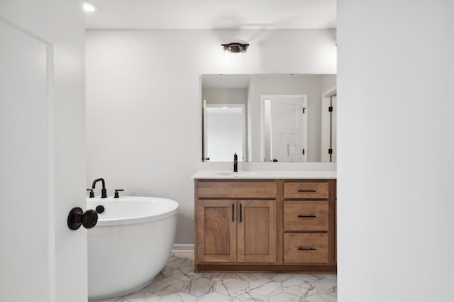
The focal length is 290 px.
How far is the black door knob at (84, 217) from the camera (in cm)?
81.3
